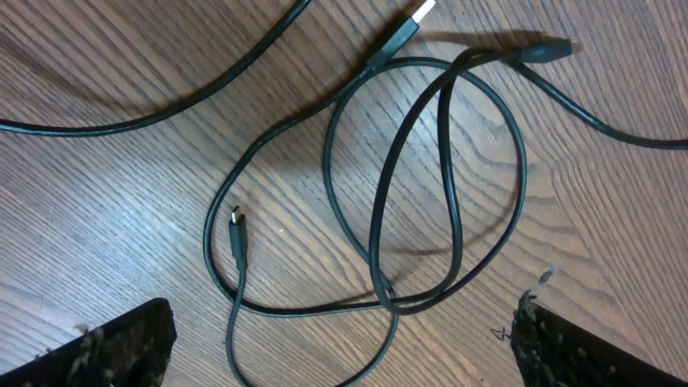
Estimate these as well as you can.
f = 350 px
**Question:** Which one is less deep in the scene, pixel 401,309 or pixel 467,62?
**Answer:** Pixel 467,62.

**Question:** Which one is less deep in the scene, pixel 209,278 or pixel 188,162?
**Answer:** Pixel 188,162.

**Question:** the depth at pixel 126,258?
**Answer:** 207 mm.

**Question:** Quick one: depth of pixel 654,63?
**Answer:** 197 mm.

